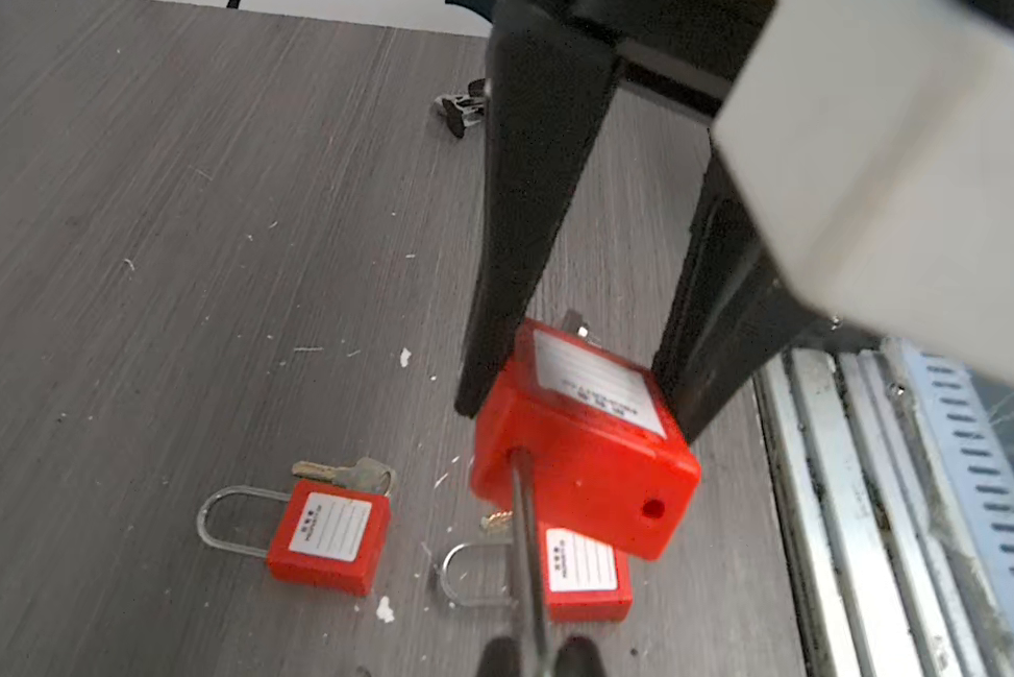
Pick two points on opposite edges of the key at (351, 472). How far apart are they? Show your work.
True size ~ 4.8 cm
Opposite edges: (302, 461), (393, 482)
Size in pixels = sqrt((393 - 302)**2 + (482 - 461)**2) = 93 px
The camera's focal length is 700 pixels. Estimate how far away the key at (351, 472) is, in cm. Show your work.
Depth = focal length * true size / size in pixels = 700 * 4.8 / 93 = 36.1 cm
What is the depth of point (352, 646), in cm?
30.8
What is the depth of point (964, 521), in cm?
36.7
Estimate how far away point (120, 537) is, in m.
0.330
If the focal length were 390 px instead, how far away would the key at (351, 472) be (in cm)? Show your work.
Depth = focal length * true size / size in pixels = 390 * 4.8 / 93 = 20.1 cm
